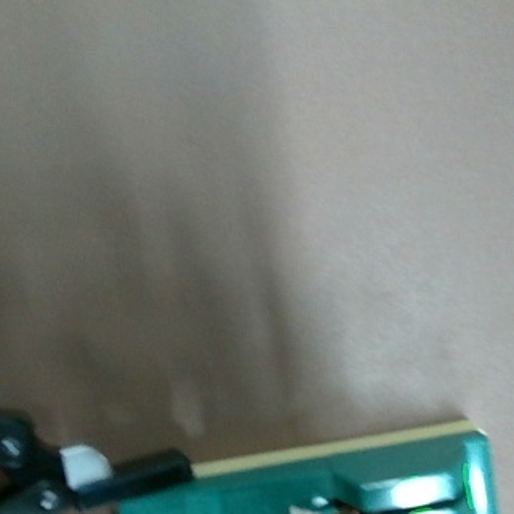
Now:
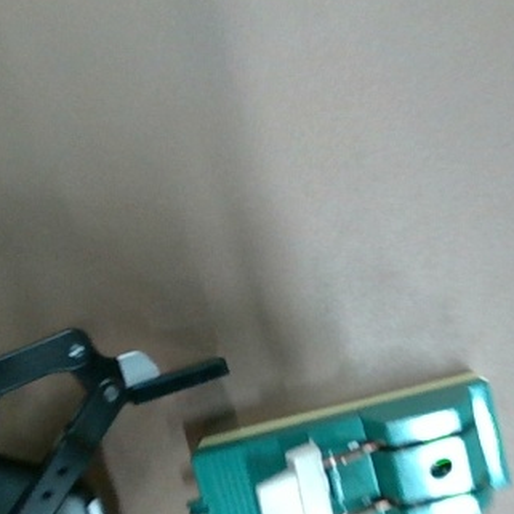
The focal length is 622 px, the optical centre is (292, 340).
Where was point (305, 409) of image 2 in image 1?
[267, 447]
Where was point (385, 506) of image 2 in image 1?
out of view
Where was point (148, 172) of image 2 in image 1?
[97, 148]
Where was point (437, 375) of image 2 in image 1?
[426, 421]
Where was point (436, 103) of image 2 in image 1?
[451, 96]
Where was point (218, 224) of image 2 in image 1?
[178, 219]
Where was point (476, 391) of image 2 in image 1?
[472, 448]
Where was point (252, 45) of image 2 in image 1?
[236, 6]
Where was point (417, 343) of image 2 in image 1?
[405, 380]
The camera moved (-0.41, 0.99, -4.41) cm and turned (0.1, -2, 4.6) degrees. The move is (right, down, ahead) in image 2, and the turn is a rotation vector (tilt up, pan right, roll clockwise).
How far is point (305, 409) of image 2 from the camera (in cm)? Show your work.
Same point in image 1: (267, 447)
Lens distortion: small
Without the rotation = (267, 447) rotated by (-0.1, 2, -4.6) degrees = (297, 449)
Disparity in y = 449 − 409 = 40 px
Pixels from centre = 449 − 340 = 109 px
Depth = (focal length × move down − pixels from centre × move ahead) ÷ disparity = (622 × 0.99 − 109 × (-4.41)) ÷ 40 = (615.78 − (-480.69)) ÷ 40 = 1096.47 ÷ 40 = 27.4 cm
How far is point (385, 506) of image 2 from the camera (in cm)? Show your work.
Same point in image 1: out of view, so can't triangulate
Depth by eye ≈ 23.2 cm
